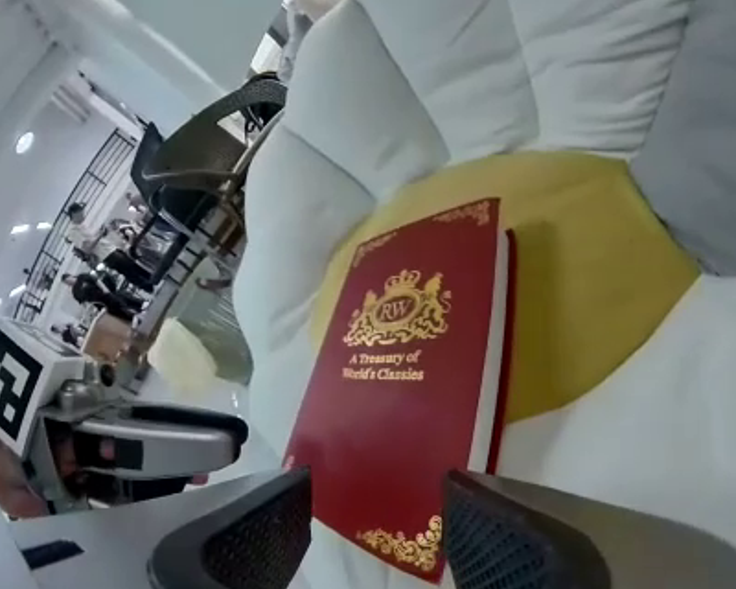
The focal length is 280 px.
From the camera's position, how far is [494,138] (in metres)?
0.312

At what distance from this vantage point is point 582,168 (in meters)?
0.226

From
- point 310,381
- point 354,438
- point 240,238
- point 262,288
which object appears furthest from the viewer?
point 240,238

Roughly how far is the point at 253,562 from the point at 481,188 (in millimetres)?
352

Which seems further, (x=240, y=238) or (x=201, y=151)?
(x=240, y=238)

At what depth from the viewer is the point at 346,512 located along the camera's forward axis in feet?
0.496

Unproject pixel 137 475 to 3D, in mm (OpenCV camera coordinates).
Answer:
(-139, 102, 116)

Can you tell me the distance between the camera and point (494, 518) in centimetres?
5.6

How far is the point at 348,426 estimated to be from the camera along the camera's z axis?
0.192m

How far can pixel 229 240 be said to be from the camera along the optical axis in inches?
100.09

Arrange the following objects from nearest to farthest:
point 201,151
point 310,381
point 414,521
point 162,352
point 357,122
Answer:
point 414,521
point 310,381
point 357,122
point 162,352
point 201,151

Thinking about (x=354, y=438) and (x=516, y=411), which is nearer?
(x=516, y=411)

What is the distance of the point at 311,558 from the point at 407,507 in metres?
0.161

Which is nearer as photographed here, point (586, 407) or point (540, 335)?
point (586, 407)

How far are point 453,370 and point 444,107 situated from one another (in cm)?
34.4

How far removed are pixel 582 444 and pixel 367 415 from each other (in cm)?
14.3

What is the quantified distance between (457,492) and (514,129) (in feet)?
1.200

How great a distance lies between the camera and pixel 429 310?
0.199 m

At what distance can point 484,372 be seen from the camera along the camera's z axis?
0.148m

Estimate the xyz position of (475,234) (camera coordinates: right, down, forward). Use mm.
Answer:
(82, -47, 207)

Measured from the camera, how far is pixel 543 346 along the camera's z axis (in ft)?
0.562

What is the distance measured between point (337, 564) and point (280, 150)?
0.577 meters

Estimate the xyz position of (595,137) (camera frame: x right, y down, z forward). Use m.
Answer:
(0.220, -0.162, 0.215)
